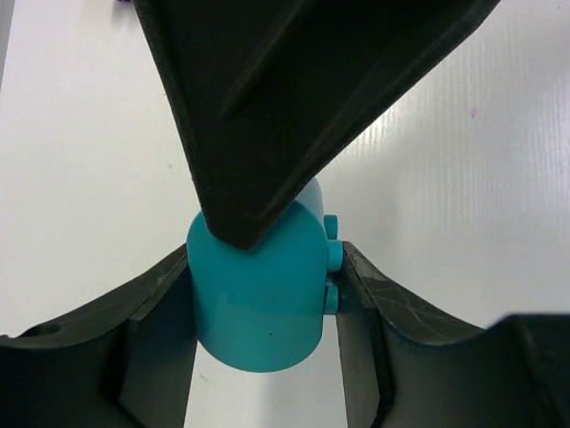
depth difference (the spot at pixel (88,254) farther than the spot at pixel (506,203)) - 5.4 cm
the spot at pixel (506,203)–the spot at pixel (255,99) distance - 29.4 cm
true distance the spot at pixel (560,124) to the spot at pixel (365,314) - 31.4 cm
